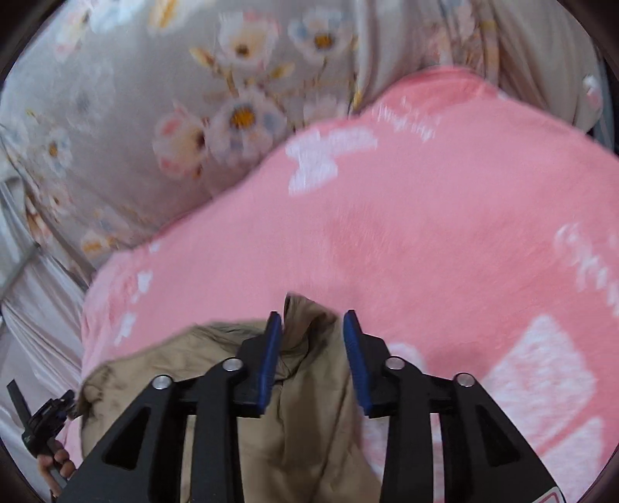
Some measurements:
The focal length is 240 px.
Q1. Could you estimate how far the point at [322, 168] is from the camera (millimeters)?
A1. ~458 millimetres

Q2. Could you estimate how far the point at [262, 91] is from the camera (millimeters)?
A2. ~505 millimetres

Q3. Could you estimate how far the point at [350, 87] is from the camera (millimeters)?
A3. ~533 millimetres

